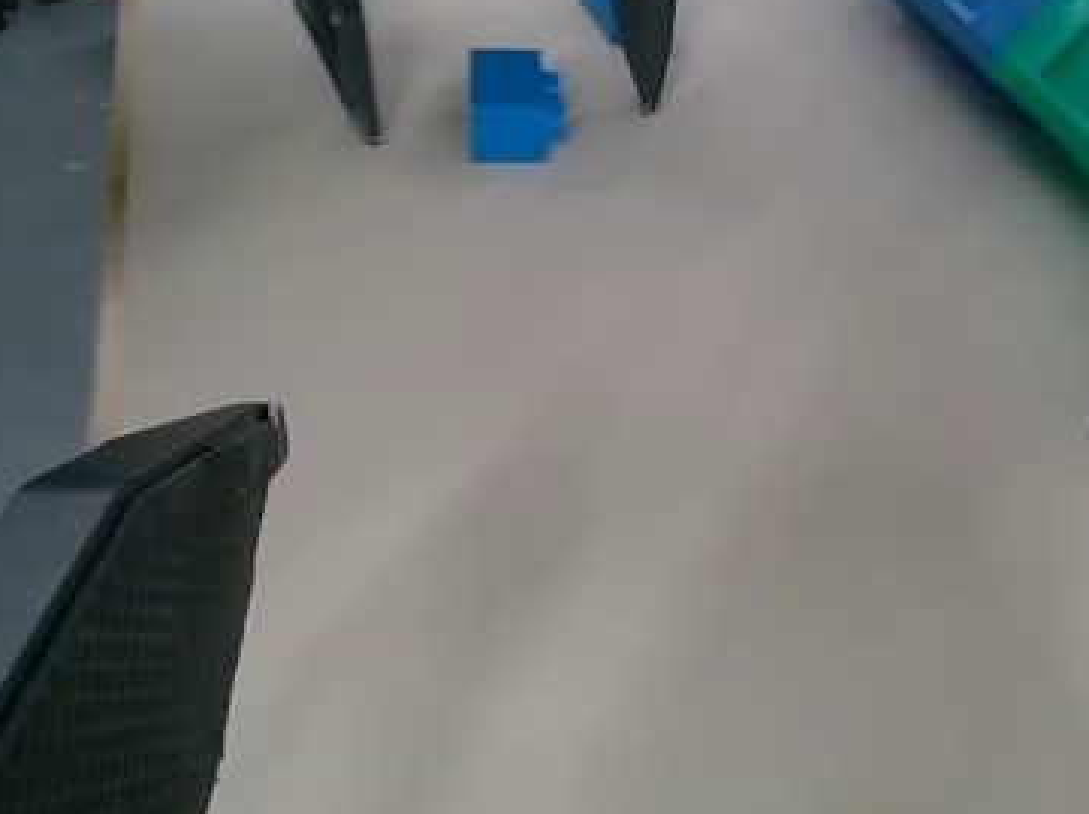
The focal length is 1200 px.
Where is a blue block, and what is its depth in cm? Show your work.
Position in the image: (517, 110)
Edge pixels: (517, 52), (517, 161)
Size in the image = 161 - 52 = 109 px
Actual size ~ 2.8 cm
Distance = focal length * actual size / size in the image = 1200 * 2.8 / 109 = 30.8 cm
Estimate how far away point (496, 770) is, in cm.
17.5
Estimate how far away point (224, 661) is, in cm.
8.8
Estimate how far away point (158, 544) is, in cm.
7.6
